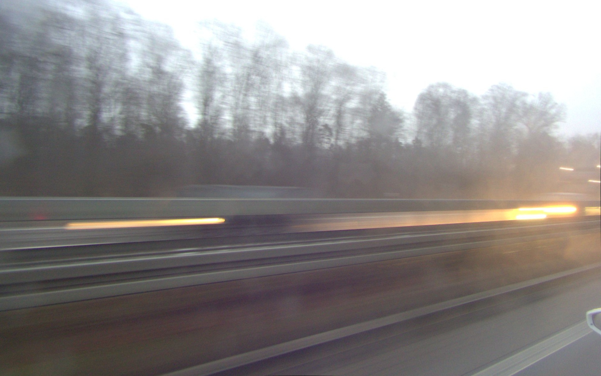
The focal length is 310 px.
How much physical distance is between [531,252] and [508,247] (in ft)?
1.54

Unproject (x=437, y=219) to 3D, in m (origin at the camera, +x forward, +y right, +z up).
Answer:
(5.85, 2.55, -0.53)

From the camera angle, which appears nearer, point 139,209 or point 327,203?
point 139,209

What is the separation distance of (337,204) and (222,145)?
3602 cm

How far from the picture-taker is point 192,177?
125 inches

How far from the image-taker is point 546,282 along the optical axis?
5.16m

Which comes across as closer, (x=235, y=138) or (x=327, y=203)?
(x=327, y=203)

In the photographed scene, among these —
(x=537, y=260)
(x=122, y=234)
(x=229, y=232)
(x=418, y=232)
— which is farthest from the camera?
(x=537, y=260)

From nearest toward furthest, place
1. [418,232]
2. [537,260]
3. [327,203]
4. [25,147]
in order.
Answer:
[327,203] → [418,232] → [537,260] → [25,147]

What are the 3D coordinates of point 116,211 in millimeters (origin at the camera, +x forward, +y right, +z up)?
(2880, -1738, -192)

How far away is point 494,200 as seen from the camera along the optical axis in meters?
6.17

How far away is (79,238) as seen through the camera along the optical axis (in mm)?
2885

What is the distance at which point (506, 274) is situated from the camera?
4.99 meters

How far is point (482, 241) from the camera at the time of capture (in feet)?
18.2

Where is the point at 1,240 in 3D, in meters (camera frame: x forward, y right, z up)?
(2.57, -2.51, -0.40)

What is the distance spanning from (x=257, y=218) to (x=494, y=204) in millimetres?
5116

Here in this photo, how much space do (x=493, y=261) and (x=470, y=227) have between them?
0.82 meters

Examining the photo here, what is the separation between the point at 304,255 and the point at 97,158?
2.37m

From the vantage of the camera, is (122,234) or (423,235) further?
(423,235)

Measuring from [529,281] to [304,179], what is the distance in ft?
145

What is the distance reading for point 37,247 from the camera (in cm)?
298

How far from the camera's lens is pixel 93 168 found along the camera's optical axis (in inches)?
113

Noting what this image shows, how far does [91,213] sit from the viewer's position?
2810 mm
